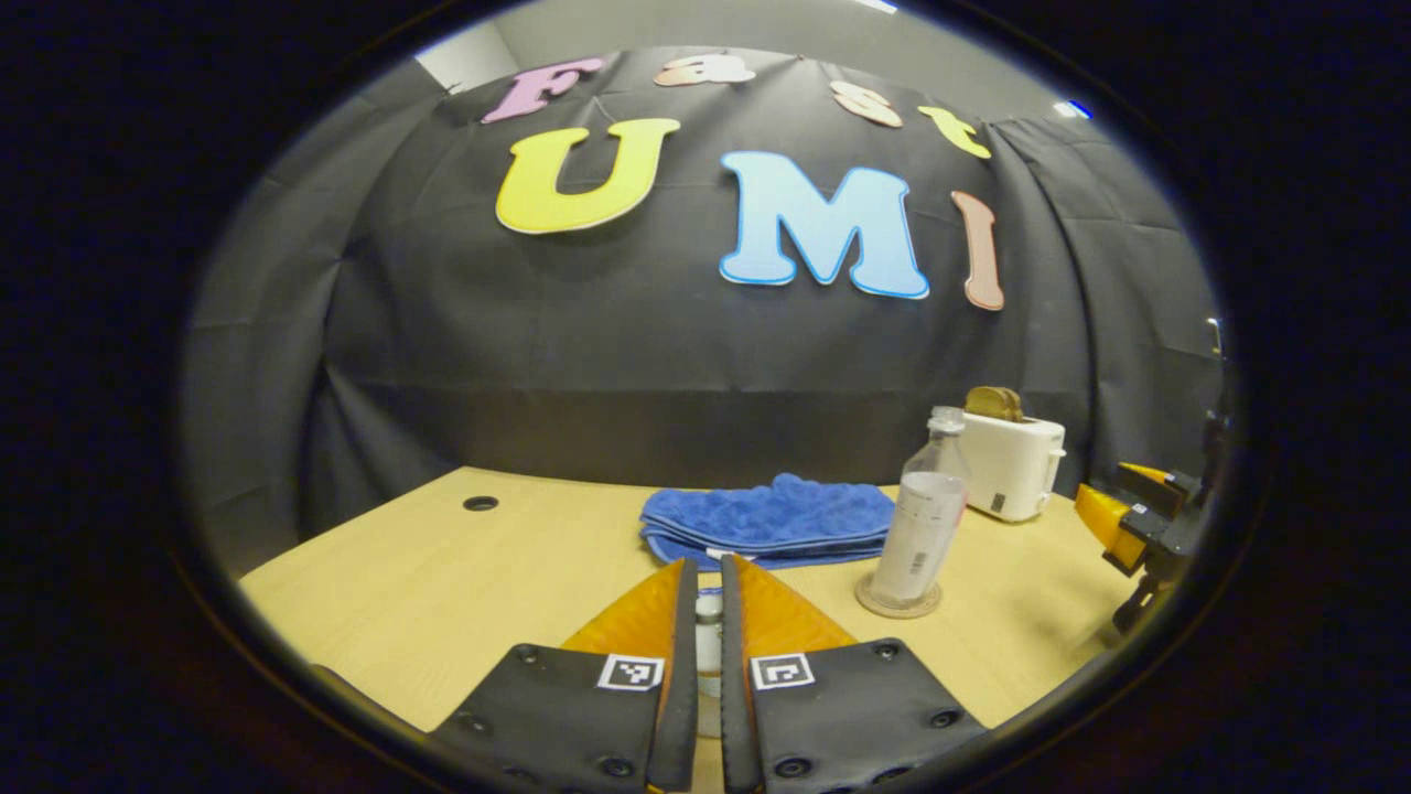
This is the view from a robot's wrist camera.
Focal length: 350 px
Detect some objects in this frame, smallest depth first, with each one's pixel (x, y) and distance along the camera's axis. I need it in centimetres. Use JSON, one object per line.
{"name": "clear plastic bottle", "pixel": [932, 501], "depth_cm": 21.0}
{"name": "blue towel", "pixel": [793, 521], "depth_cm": 40.0}
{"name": "yellow letter U", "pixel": [529, 201], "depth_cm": 47.1}
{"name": "blue letter M", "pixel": [868, 204], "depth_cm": 50.5}

